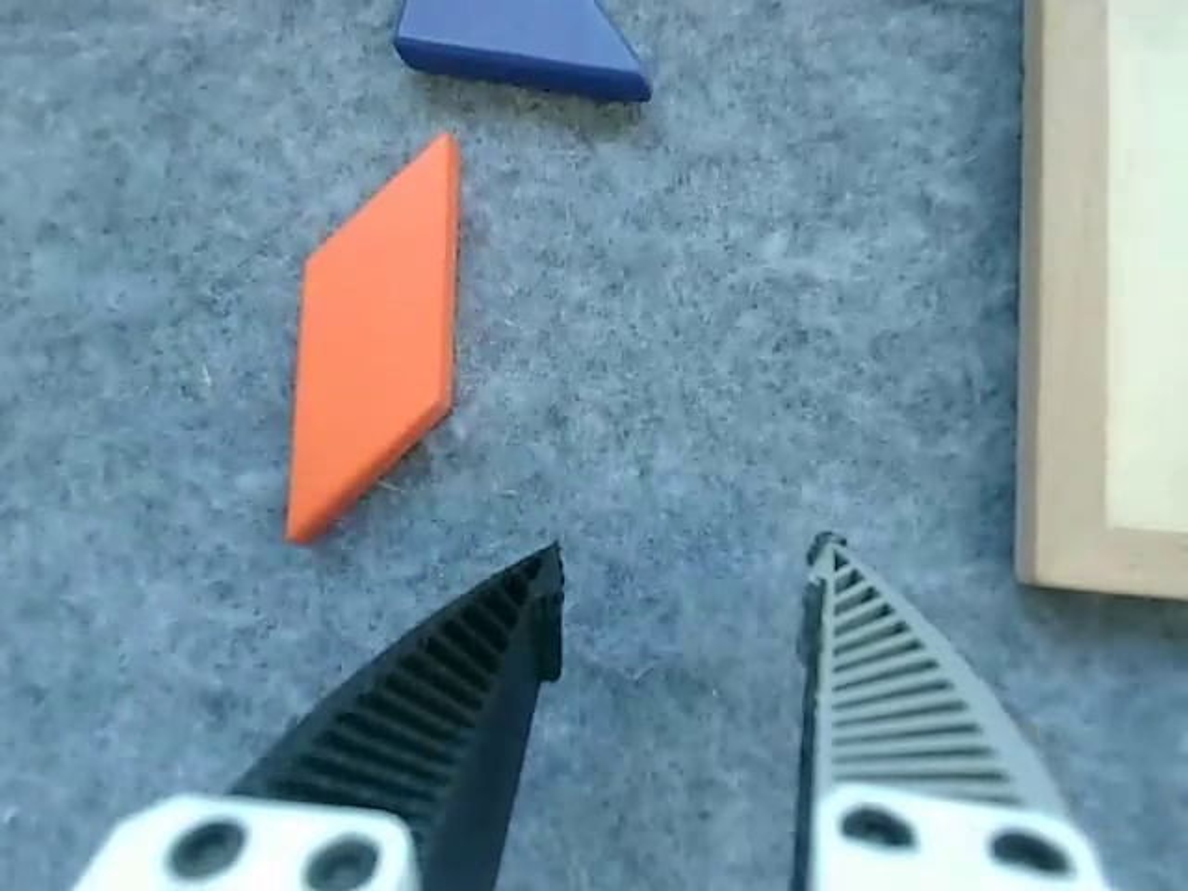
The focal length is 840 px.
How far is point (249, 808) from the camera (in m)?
0.075
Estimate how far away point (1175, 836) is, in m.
0.121
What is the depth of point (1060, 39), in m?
0.138
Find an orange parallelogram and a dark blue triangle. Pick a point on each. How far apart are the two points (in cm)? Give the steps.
Orange parallelogram: at (375, 335), depth ~ 14.0 cm
Dark blue triangle: at (524, 41), depth ~ 14.4 cm
Gap across the image ~ 5.6 cm
Depth gap = 14.4 - 14.0 = 0.4 cm
Straight-line distance = sqrt(gap across the image**2 + depth gap**2) = sqrt(5.6**2 + 0.4**2) = 5.6 cm
